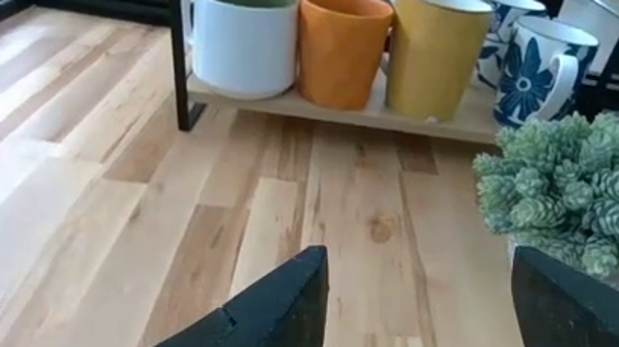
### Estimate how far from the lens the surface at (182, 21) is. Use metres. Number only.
0.461

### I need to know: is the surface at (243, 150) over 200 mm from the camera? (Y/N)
Y.

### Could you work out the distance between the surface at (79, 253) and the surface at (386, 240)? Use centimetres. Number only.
22.7

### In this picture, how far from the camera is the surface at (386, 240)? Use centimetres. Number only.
40.8

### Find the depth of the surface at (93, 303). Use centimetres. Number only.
32.9

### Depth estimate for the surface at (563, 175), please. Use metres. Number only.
0.308

